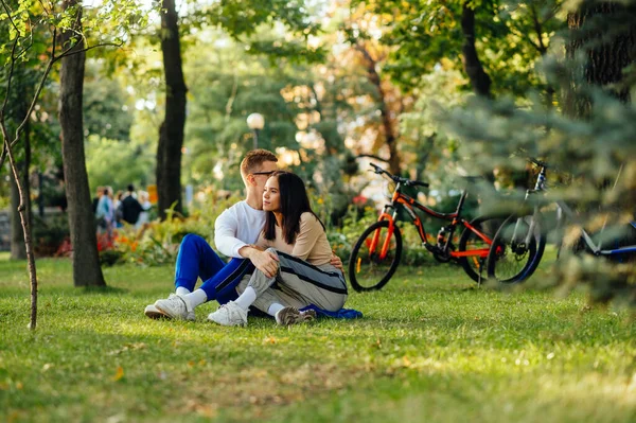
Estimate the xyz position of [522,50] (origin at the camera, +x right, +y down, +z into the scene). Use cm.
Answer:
(435, -343, 1980)

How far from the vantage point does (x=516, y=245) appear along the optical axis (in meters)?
9.73

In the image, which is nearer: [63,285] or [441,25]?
[63,285]

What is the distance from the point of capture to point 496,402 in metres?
4.02

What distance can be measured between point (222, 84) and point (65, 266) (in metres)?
32.0

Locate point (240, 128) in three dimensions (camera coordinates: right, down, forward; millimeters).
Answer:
(-3916, -4156, 46688)

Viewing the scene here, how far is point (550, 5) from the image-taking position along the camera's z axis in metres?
5.06

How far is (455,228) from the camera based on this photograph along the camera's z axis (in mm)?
10758

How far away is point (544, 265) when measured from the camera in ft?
46.7

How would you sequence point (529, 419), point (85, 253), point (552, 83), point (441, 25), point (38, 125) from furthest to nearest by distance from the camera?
point (38, 125)
point (441, 25)
point (85, 253)
point (552, 83)
point (529, 419)

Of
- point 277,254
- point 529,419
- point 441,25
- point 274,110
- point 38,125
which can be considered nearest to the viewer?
point 529,419

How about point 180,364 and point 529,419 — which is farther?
point 180,364

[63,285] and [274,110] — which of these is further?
[274,110]

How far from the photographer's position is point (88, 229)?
11836 mm

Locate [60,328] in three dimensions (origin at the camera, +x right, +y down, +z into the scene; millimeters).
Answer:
(-1919, 870, 6934)

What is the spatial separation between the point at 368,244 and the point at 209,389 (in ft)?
23.0

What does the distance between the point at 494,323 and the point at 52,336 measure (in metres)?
3.21

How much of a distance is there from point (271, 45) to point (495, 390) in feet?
54.4

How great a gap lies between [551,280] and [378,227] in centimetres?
660

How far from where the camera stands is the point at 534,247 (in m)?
9.68

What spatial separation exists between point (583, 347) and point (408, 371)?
1288 millimetres

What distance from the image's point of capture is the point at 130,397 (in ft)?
14.2

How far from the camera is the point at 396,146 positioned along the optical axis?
44.1m
